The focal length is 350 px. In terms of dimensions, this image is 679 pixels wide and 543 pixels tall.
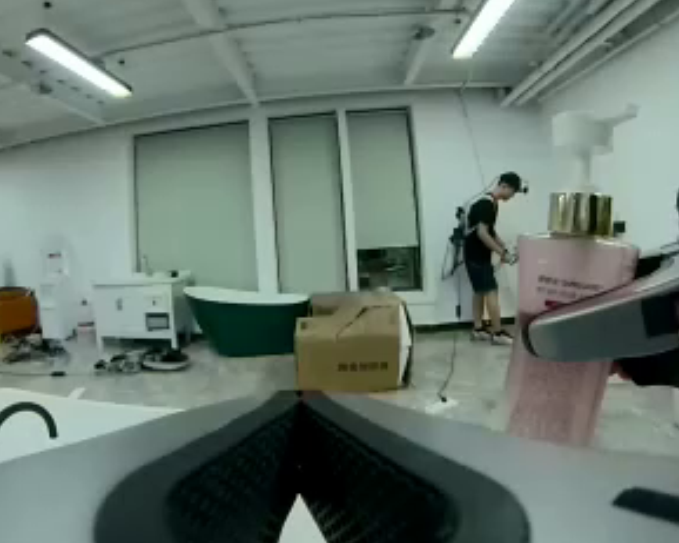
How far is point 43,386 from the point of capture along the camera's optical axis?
2434mm

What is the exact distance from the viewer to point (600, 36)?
2.22 metres

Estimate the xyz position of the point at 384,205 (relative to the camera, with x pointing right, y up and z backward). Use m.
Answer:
(0.525, 0.753, -4.066)

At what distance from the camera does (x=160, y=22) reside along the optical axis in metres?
2.14

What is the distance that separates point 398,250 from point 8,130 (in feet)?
18.15

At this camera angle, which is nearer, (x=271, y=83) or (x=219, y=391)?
(x=219, y=391)

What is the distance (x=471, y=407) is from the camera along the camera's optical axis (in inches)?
92.19

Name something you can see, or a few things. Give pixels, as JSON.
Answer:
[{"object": "bottle", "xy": [558, 403]}]

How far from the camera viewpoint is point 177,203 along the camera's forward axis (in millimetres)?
3967

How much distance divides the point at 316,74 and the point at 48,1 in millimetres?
2730

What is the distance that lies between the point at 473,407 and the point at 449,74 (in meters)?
3.38

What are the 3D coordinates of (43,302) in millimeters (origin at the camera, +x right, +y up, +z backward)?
(-3718, -521, -3647)

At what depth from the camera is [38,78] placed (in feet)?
7.69

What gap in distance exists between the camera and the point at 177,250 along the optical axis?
403.2 centimetres

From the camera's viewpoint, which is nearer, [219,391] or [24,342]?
[219,391]

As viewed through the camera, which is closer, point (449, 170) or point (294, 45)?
point (294, 45)

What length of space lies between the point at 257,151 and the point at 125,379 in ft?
9.18

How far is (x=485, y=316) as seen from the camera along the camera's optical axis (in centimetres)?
385.3
